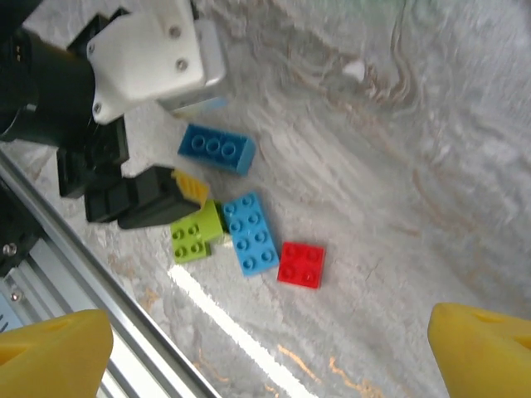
**Question:** From the camera's view, compared with the lime green brick @ (195,235), is the aluminium rail @ (50,274) right or left?
**Answer:** left

**Question:** With the red brick @ (300,264) as reference, answer right or left: where is the aluminium rail @ (50,274) in the image?
**Answer:** left

**Question:** Is the red brick @ (300,264) more than 23mm wide from edge to edge?
**Answer:** yep

**Question:** In the camera's frame, what displacement brings the light blue brick @ (251,234) to where the lime green brick @ (195,235) is? Give left/right, up/down and forward/back. Use millimeters.
**Answer:** 51 to the left; 3 down; 23 forward

